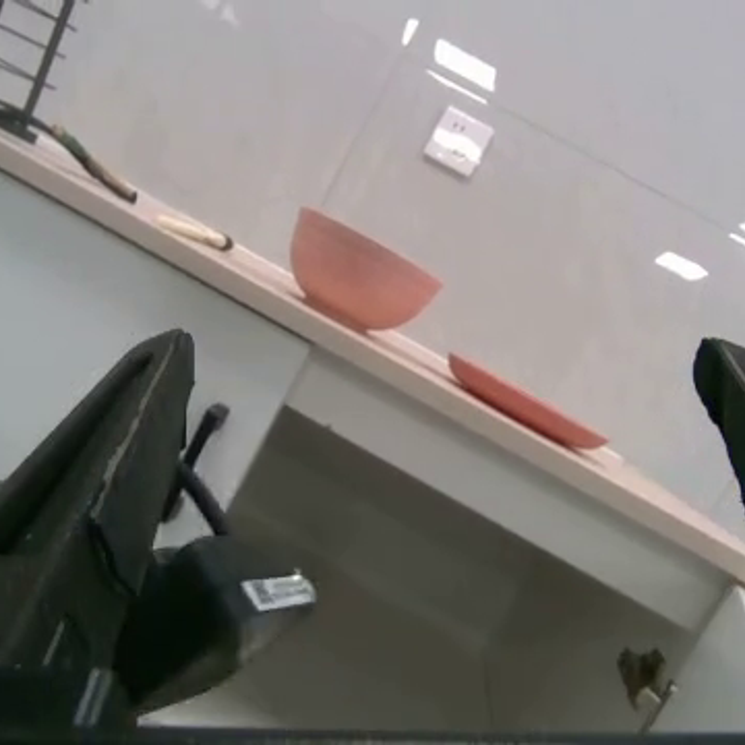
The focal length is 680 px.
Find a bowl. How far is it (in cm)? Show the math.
Location: (367, 288)
Opposite edges: (293, 245), (417, 315)
Size in the image = √((417 - 293)² + (315 - 245)²) = 142 px
True size ≈ 12.7 cm
Depth = focal length × true size / size in the image = 680 × 12.7 / 142 = 60.8 cm
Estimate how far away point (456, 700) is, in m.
0.888
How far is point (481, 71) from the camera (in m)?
1.084
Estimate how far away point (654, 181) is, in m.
1.070
